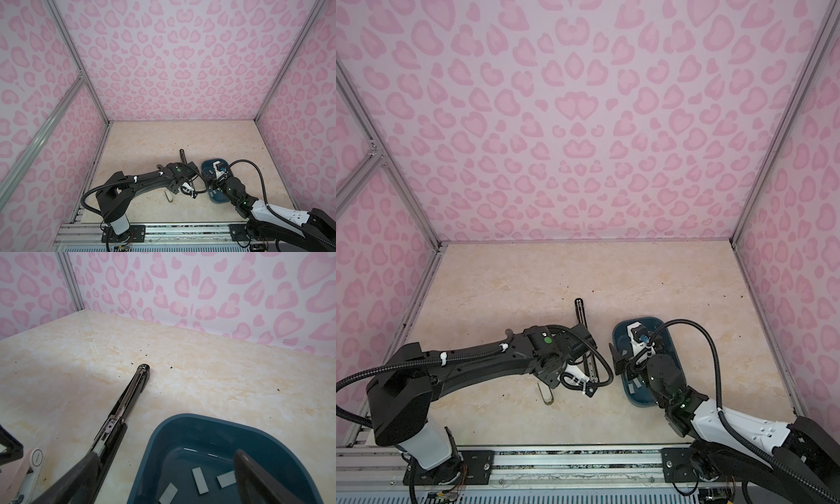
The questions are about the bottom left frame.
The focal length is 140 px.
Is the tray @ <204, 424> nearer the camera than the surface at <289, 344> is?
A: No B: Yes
B
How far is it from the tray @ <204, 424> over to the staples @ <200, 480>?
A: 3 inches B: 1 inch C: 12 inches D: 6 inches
A
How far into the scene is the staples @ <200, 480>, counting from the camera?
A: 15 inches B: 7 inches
B
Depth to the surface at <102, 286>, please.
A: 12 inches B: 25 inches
B
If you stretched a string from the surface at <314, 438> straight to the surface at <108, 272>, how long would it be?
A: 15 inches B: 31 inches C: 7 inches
B
